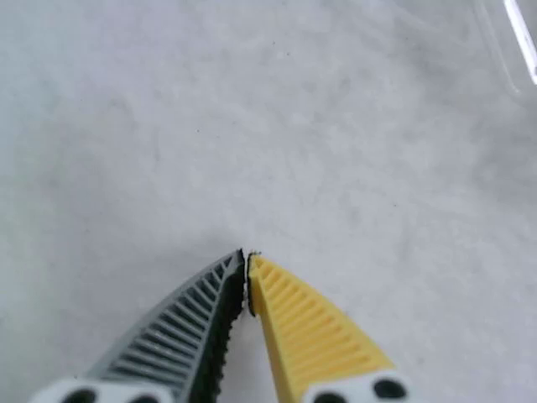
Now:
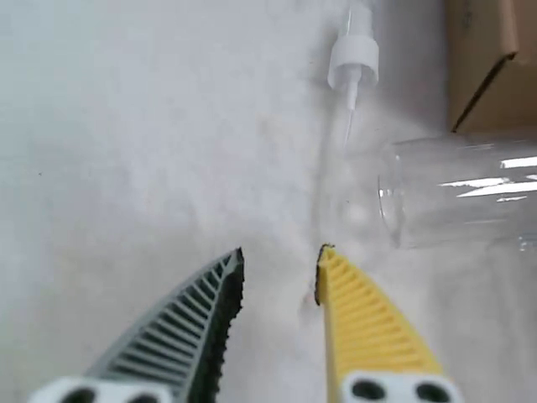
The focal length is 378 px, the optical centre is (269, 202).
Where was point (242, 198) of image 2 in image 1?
[176, 89]
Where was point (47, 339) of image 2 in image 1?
[11, 273]
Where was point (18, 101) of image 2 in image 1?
out of view
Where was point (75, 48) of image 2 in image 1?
out of view
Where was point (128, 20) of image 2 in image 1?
out of view
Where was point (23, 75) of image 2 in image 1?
out of view
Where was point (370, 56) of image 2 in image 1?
out of view
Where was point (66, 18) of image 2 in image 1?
out of view
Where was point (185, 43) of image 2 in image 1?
out of view
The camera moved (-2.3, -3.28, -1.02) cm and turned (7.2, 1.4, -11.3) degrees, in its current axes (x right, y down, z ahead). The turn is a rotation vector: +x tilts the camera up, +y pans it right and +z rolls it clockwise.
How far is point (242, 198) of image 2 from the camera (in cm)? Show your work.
Same point in image 1: (176, 89)
Lens distortion: small
Corrected for the turn = (176, 89) rotated by (-7.2, -1.4, 11.3) degrees = (188, 122)
Shift in y = 122 − 198 = -76 px
Pixels from centre = 122 − 202 = -80 px
Depth = (focal length × move down − pixels from centre × move ahead) ÷ shift = (378 × (-3.28) − (-80) × (-1.02)) ÷ (-76) = (-1239.84 − 81.6) ÷ (-76) = -1321.44 ÷ (-76) = 17.4 cm
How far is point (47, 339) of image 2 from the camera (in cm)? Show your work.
Same point in image 1: (11, 273)
Lens distortion: small
Corrected for the turn = (11, 273) rotated by (-7.2, -1.4, 11.3) degrees = (-23, 269)
Shift in x = -23 − 47 = -70 px
Pixels from centre = -23 − 269 = -292 px
Depth = (focal length × move right − pixels from centre × move ahead) ÷ shift = (378 × (-2.3) − (-292) × (-1.02)) ÷ (-70) = (-869.4 − 297.84) ÷ (-70) = -1167.24 ÷ (-70) = 16.7 cm
